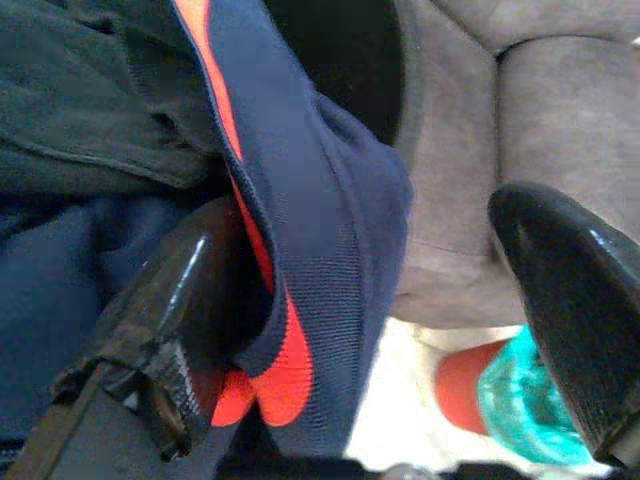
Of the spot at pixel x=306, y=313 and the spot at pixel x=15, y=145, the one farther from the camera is the spot at pixel x=15, y=145.
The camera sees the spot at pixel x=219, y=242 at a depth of 70 mm.
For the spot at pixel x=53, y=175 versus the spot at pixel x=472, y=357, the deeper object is the spot at pixel x=472, y=357.
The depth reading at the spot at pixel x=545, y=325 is 81 mm.
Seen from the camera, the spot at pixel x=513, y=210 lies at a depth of 94 mm.
